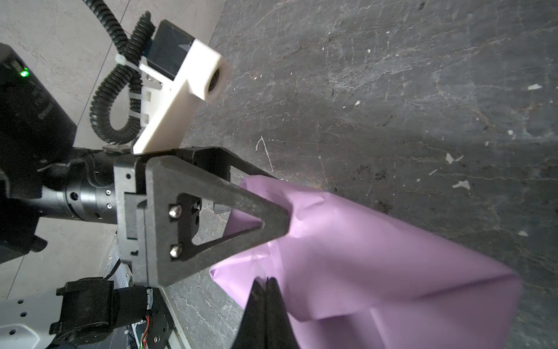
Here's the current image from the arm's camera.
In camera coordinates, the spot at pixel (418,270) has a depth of 7.5 cm.
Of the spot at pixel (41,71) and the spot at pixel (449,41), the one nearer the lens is the spot at pixel (449,41).
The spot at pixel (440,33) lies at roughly 21.0 cm from the camera.
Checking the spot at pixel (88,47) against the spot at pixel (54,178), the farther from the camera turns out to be the spot at pixel (88,47).
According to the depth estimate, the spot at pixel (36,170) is 13.1 cm from the camera.
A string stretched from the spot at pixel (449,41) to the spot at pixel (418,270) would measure 24.7 cm.
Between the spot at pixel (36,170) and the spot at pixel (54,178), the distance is 1.0 cm.
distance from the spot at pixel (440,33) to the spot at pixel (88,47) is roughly 66.6 cm
